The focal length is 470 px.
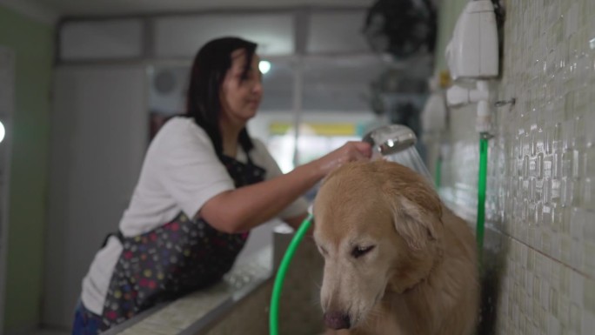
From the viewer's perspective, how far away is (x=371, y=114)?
381cm

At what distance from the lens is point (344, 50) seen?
315 centimetres

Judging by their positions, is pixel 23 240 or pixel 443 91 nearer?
pixel 443 91

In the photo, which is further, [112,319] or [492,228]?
[112,319]

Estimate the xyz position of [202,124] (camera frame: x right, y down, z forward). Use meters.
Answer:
(-0.23, -0.10, 1.11)

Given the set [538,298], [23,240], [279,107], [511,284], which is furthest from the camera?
[279,107]

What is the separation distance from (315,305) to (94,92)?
9.26 ft

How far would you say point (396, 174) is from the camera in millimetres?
692

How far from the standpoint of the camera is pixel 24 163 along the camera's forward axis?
327 centimetres

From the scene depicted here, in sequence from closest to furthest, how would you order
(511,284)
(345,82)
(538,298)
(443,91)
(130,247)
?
(538,298) < (511,284) < (130,247) < (443,91) < (345,82)

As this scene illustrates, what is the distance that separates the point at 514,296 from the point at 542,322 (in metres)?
0.13

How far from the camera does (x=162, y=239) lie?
1.09 metres

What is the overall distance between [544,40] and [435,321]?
1.31ft

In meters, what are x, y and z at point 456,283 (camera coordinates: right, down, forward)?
(0.23, 0.17, 0.68)

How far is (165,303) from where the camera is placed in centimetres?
105

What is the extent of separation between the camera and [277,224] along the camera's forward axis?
10.8ft

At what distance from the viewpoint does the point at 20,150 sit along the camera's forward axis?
324 centimetres

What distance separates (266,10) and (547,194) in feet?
9.70

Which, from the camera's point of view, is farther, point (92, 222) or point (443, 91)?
point (92, 222)

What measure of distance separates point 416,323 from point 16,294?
11.0ft

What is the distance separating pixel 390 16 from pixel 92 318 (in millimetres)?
1988

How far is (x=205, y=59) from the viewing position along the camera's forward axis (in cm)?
116

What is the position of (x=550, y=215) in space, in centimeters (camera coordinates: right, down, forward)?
(27, 5, 50)
